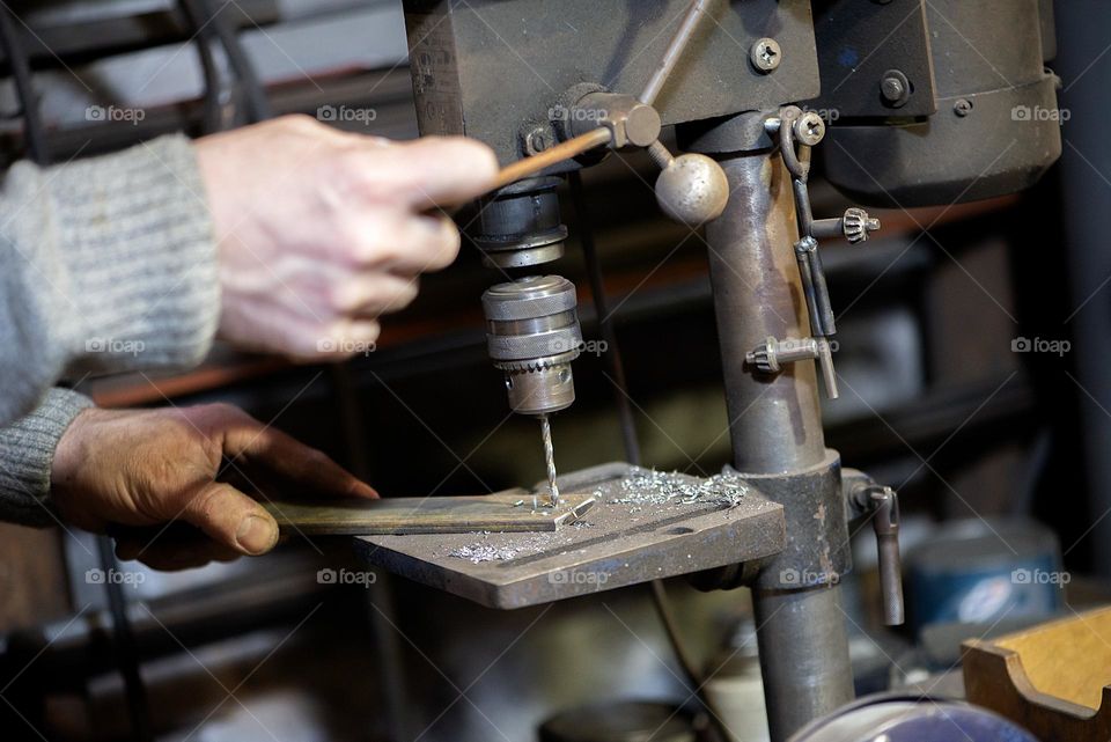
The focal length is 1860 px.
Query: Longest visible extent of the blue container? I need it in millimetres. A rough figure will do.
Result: 116 mm
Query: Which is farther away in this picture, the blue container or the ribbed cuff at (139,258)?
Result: the blue container
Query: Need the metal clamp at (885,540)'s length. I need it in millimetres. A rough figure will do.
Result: 77 mm
